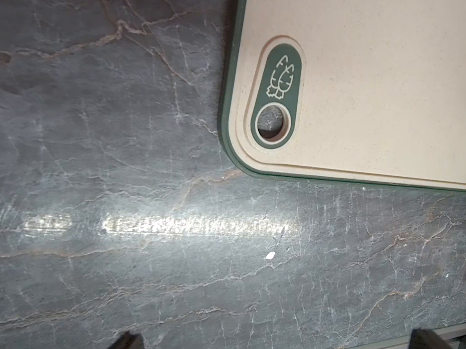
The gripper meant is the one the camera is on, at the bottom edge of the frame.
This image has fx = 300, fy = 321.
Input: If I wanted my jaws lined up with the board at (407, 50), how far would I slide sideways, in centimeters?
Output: Right: 10 centimeters
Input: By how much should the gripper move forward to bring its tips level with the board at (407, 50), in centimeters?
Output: About 19 centimeters
